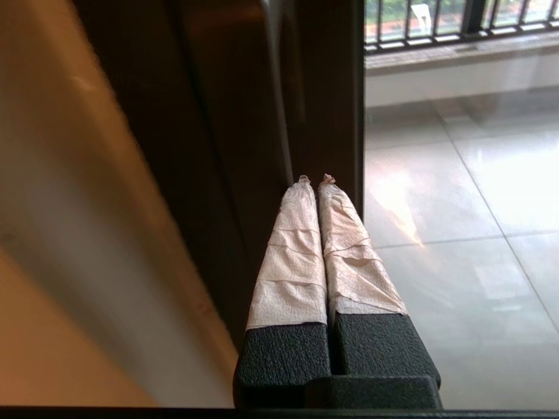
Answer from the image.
<question>How far do you reckon the spot at pixel (x=556, y=361) is from the spot at pixel (x=551, y=262)?
[1] 0.2 m
[2] 0.3 m</question>
<answer>2</answer>
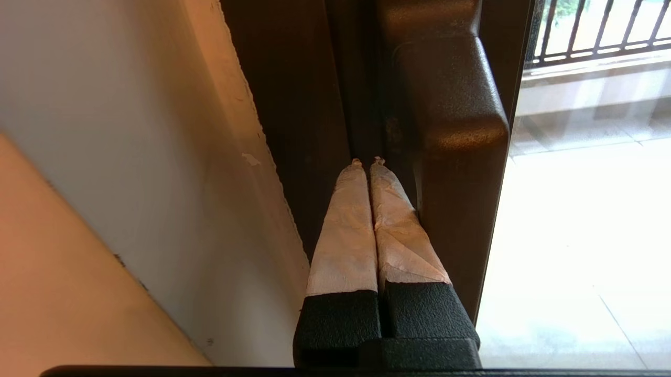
<question>How far do you reckon the spot at pixel (x=598, y=170) is from the spot at pixel (x=635, y=216)?
[1] 0.2 m
[2] 0.3 m</question>
<answer>2</answer>
